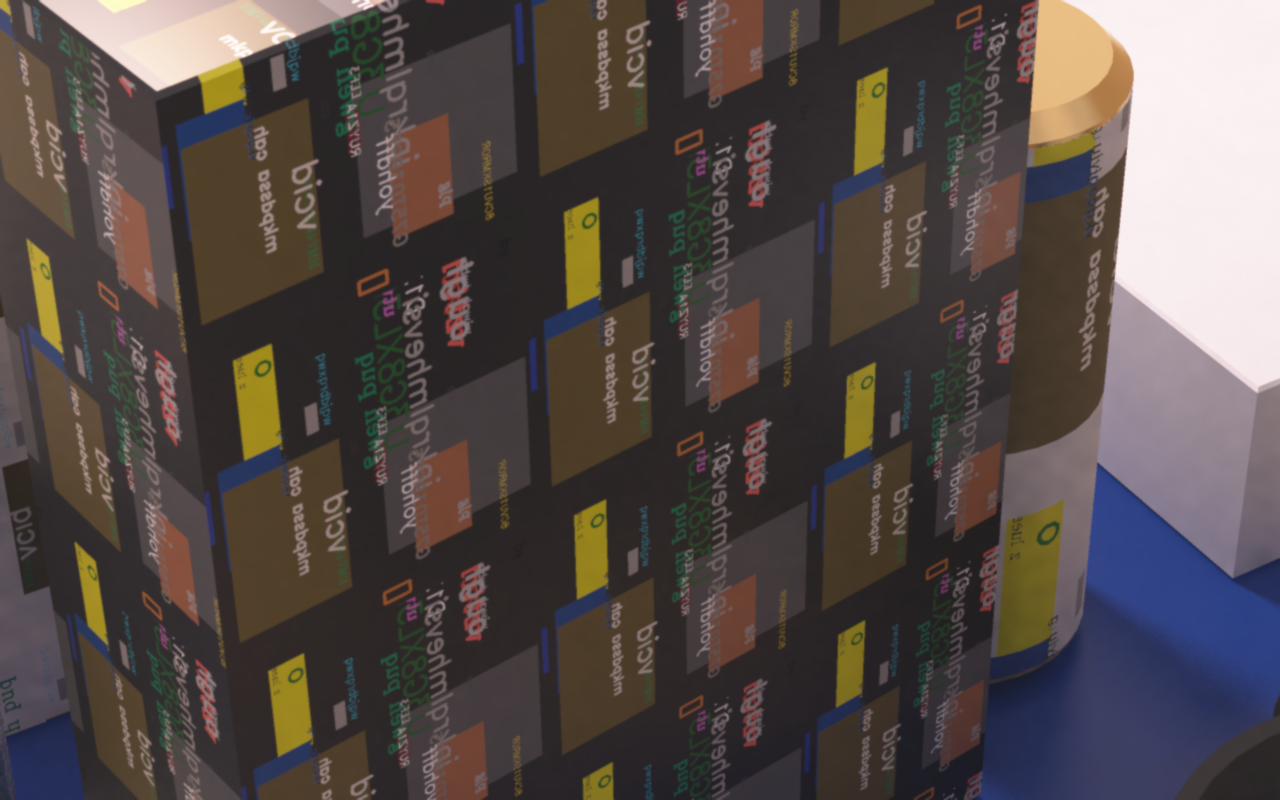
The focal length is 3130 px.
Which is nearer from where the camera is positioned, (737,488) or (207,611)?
(207,611)

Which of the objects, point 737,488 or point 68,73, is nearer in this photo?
point 68,73

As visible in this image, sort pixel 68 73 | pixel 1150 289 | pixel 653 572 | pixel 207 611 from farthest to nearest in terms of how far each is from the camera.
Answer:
pixel 1150 289 > pixel 653 572 > pixel 207 611 > pixel 68 73

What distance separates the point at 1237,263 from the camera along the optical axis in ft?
2.145

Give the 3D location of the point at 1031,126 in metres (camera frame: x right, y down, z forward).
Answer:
(0.068, -0.047, 0.544)

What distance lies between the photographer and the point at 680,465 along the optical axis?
0.493 meters

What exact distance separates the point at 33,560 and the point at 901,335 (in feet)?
0.600

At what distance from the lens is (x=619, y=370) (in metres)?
0.472

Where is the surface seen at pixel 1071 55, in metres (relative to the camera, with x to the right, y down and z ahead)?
(0.077, -0.061, 0.559)

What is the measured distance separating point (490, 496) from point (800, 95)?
76mm

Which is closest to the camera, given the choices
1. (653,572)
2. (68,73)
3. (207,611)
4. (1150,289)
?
(68,73)

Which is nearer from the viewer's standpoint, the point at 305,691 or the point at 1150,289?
the point at 305,691

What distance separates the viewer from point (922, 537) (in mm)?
545

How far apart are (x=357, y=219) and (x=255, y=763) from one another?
3.52 inches

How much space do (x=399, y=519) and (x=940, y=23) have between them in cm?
11.3

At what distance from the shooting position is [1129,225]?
0.666 metres

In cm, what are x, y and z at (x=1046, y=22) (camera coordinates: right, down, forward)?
(7.4, -6.8, 56.8)

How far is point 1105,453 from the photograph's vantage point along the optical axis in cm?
67.6

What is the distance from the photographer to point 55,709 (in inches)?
24.35

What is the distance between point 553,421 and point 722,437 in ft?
0.125

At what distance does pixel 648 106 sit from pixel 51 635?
0.706ft

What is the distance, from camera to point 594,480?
481 millimetres

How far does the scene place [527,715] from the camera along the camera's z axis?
1.634 feet
